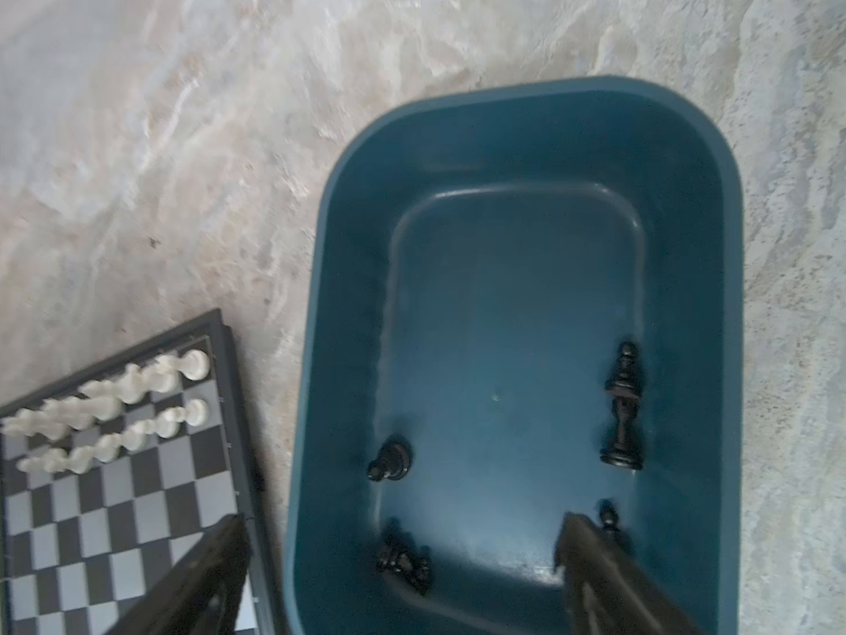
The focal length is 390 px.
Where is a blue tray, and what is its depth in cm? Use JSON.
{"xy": [531, 223], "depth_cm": 21.4}
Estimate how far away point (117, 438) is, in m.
0.274
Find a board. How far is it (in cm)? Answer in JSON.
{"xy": [95, 532], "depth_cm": 27.4}
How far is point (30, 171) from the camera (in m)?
0.379
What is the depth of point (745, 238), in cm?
18.4
